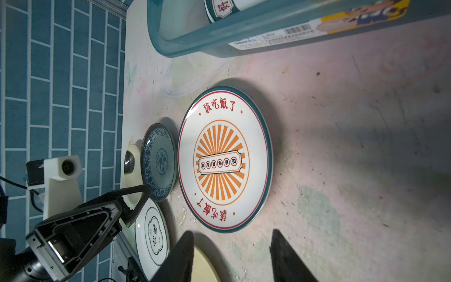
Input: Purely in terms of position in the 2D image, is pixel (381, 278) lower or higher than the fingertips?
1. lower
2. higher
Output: 1.
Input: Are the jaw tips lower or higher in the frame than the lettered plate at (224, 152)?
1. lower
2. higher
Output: 1.
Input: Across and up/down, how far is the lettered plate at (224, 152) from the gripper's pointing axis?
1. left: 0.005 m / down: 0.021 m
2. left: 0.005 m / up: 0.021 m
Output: 1.
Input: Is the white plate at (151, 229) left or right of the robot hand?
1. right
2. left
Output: 2.
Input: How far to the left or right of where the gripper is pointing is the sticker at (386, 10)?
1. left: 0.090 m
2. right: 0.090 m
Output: 2.
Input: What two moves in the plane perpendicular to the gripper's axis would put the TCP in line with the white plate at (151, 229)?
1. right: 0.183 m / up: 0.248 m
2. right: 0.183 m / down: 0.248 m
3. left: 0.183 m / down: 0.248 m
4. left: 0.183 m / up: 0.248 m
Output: 3.
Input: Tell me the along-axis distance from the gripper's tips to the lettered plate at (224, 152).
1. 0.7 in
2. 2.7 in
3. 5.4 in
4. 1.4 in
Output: 3.
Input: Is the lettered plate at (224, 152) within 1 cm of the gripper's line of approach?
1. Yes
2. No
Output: 2.
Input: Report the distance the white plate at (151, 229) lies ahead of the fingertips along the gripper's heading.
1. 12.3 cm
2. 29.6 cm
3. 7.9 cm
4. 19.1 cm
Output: 4.
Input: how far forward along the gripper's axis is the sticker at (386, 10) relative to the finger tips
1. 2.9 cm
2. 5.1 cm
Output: 2.
